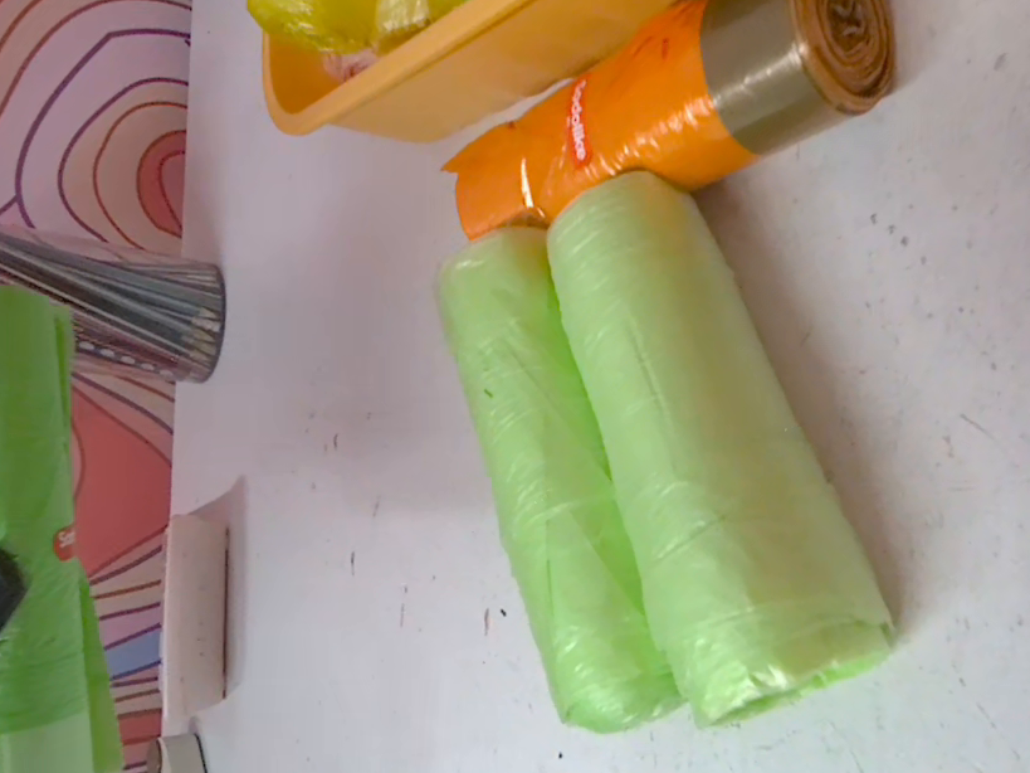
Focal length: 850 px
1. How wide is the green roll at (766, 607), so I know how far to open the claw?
Approximately 5 centimeters.
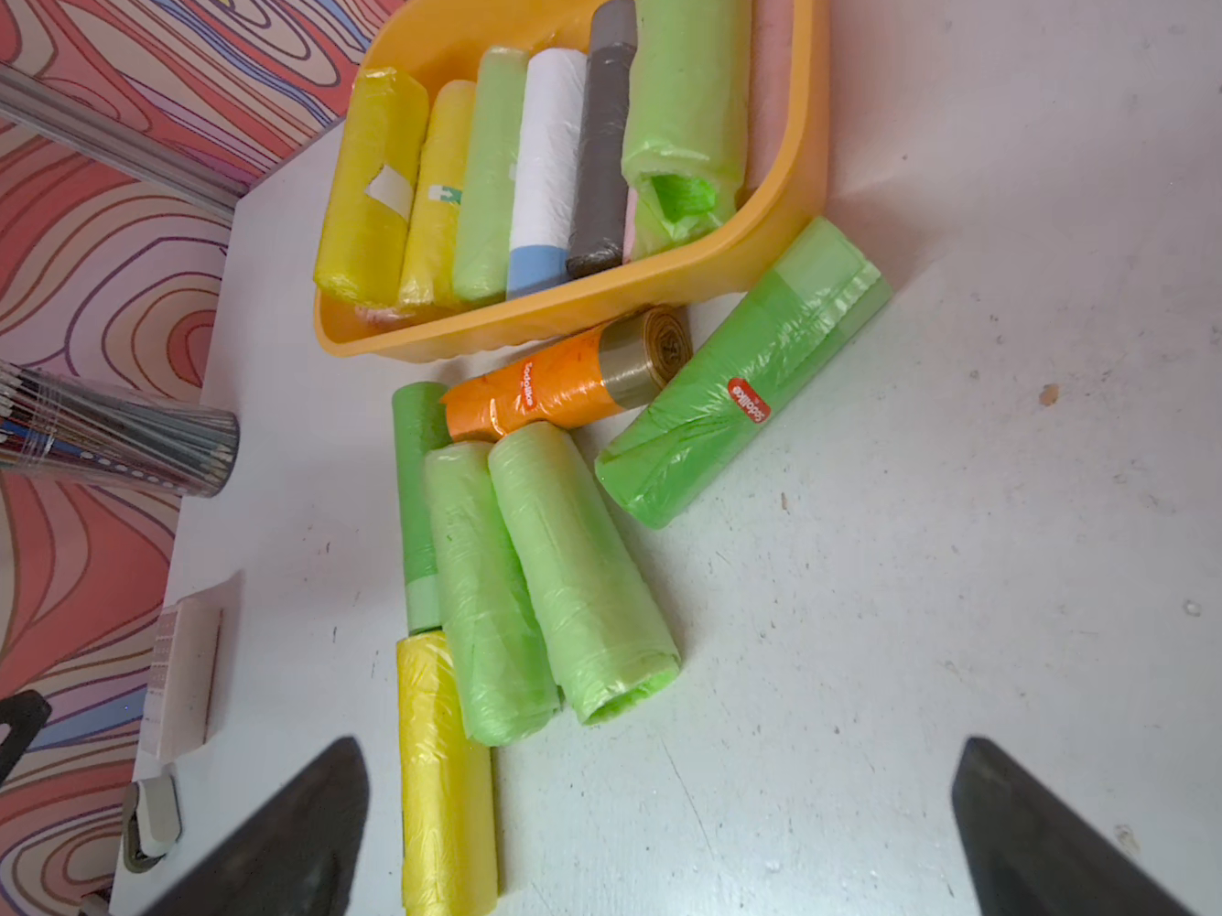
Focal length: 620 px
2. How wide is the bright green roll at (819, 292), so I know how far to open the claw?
Approximately 4 centimeters.
